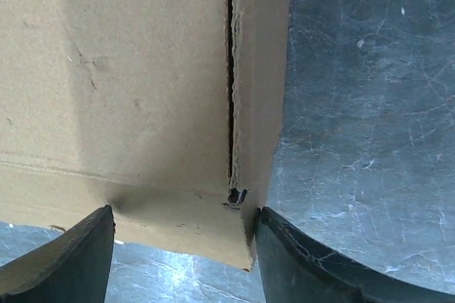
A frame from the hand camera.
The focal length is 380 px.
(1) how much do we shift the wrist sideways to center the fingers on the cardboard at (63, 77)
Solution: It's 3.8 centimeters to the left.
(2) From the fingertips, how far forward (along the gripper axis) is the cardboard?
Solution: About 2.0 centimeters, forward only.
